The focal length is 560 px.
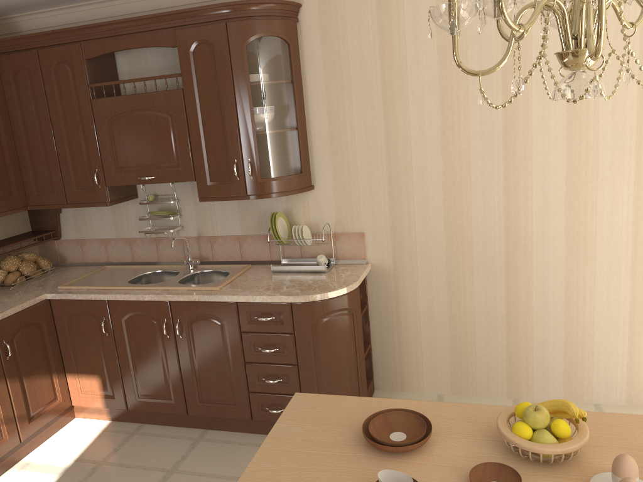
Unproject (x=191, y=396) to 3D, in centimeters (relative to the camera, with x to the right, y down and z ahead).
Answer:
(-74, 89, 317)

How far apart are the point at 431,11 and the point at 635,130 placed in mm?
2098

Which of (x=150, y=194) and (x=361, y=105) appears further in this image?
(x=150, y=194)

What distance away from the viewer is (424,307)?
328 cm

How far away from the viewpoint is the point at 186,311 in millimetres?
3034

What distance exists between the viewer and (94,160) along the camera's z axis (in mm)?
3309

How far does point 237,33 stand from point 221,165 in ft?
2.29

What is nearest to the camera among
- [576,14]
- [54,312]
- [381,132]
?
[576,14]

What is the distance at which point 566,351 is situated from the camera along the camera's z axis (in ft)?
10.2

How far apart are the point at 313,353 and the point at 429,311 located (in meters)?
0.79

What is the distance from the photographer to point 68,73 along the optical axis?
10.6ft

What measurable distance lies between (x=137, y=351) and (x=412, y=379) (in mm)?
1642

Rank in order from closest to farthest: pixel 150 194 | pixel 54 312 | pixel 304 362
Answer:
pixel 304 362
pixel 54 312
pixel 150 194

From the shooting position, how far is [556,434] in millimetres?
1471

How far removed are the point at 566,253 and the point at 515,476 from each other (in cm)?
184

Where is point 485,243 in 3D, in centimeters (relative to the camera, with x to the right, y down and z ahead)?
(91, 1, 308)

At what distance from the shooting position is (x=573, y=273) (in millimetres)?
2990

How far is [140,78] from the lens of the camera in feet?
10.2

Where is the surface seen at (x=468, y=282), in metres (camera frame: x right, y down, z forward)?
(0.84, 0.23, 3.16)

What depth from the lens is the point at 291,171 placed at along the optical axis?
3.11 metres

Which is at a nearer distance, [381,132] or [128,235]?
[381,132]

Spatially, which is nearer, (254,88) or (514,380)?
(254,88)

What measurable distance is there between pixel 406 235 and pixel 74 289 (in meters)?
1.99
